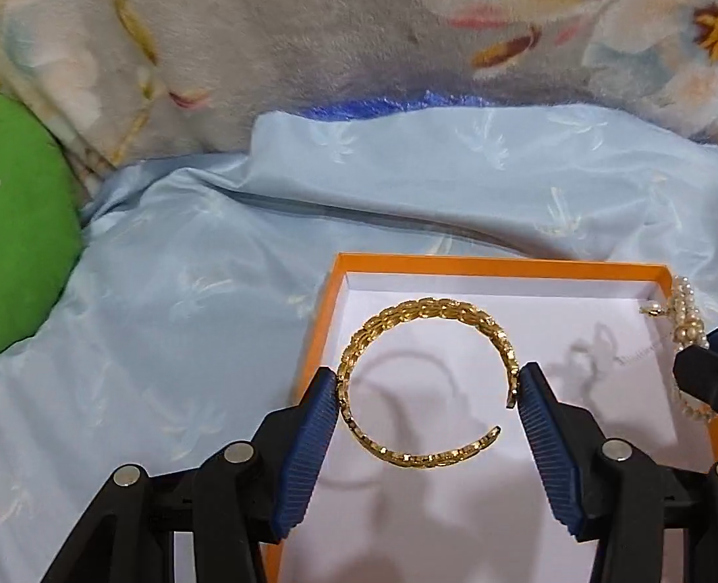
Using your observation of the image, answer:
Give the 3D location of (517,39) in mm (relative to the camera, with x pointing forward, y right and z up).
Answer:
(239, 111, 186)

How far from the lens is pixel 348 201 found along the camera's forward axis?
25.9 centimetres

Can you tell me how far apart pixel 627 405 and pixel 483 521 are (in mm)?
99

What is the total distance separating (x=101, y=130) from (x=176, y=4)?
0.155 m

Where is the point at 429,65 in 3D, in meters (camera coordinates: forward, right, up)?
(0.270, 0.049, 0.172)

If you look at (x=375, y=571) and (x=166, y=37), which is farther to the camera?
(x=166, y=37)

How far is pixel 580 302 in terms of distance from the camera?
0.724ft

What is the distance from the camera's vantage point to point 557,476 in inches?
2.98

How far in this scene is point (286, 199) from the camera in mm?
277

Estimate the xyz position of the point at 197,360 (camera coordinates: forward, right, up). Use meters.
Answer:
(0.227, -0.097, -0.042)

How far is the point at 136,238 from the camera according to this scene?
0.994ft

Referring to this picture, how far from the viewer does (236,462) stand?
0.079m

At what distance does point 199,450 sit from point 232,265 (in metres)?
0.127

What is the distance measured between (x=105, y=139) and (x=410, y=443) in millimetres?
379

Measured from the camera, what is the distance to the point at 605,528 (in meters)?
0.056

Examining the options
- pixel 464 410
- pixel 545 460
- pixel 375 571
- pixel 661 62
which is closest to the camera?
pixel 545 460

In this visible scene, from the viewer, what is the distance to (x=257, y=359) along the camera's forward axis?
0.228 m

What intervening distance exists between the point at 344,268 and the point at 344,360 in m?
0.116

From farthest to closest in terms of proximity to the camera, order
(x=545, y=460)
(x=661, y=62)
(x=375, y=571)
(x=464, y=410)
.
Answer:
(x=661, y=62) > (x=464, y=410) > (x=375, y=571) > (x=545, y=460)

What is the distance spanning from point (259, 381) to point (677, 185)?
31.5 cm

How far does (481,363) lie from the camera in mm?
208

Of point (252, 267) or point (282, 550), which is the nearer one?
point (282, 550)
